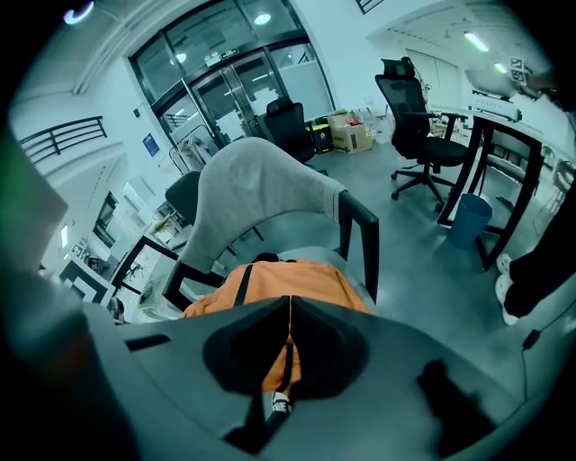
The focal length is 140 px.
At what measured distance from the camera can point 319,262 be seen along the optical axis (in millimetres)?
389

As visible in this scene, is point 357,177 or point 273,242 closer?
point 273,242

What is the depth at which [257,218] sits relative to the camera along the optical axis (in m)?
0.469

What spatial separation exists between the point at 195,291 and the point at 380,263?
62.98 inches

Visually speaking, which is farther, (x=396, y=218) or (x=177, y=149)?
(x=177, y=149)

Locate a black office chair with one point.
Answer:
(418, 126)

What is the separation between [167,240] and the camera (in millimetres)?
2657

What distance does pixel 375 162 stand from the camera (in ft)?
5.201

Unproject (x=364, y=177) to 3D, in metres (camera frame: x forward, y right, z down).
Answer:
(1.411, 0.847, -0.627)

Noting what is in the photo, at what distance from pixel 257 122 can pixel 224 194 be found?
9.418ft

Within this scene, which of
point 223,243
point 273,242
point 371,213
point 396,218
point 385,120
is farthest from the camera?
point 385,120

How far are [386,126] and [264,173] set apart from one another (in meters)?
3.053

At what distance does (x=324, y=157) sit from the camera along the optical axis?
2379 mm

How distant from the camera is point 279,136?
4.936 ft

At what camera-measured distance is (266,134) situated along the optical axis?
2.471 metres

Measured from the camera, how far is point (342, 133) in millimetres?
1982

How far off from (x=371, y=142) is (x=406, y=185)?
1597 millimetres

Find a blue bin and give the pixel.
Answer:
(468, 220)

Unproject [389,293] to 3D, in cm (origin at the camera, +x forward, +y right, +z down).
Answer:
(59.5, 51.5, 32.6)
